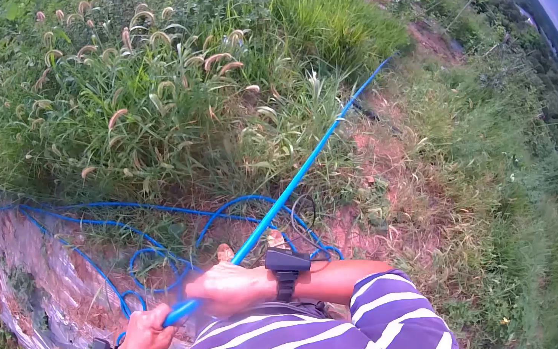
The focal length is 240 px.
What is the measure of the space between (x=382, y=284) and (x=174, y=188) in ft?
4.083

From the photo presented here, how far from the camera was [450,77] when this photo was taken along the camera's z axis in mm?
2282

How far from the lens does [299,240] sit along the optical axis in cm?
136.1

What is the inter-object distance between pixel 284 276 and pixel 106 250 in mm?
1437

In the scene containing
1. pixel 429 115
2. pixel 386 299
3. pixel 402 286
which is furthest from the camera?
pixel 429 115

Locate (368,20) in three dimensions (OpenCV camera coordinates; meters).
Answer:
(1.094, -1.769, 2.162)

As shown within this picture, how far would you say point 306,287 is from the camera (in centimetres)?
34.6

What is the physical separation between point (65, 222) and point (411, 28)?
638.0 cm

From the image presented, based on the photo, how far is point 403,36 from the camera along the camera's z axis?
2625 mm

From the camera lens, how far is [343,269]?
35.5 centimetres

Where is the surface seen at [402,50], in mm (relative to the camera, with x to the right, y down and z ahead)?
(2002, -1911, 2927)

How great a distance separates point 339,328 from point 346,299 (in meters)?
0.098

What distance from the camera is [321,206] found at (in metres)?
1.409

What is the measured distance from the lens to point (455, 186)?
1474 mm

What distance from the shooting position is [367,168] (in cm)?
164.9

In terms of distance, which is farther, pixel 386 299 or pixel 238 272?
pixel 238 272

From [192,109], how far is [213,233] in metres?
0.686

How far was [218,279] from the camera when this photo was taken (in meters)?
0.345

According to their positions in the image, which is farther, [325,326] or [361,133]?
[361,133]

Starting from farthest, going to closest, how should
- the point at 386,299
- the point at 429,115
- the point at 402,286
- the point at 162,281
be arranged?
the point at 429,115
the point at 162,281
the point at 402,286
the point at 386,299

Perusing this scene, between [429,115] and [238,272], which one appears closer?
[238,272]

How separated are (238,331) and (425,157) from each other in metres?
1.954

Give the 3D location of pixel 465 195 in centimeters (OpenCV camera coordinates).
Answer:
(149.5, 17.3, 142.3)
